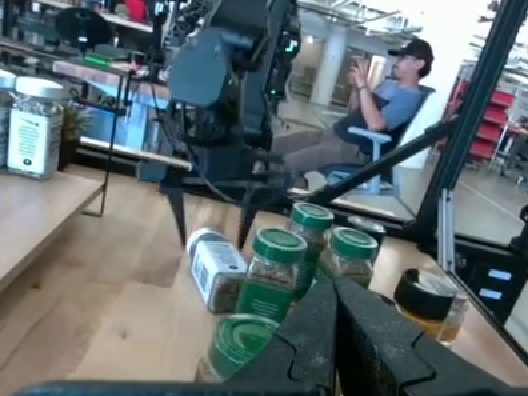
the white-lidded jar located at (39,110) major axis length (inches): 4
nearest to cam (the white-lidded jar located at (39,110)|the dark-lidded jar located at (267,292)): dark-lidded jar
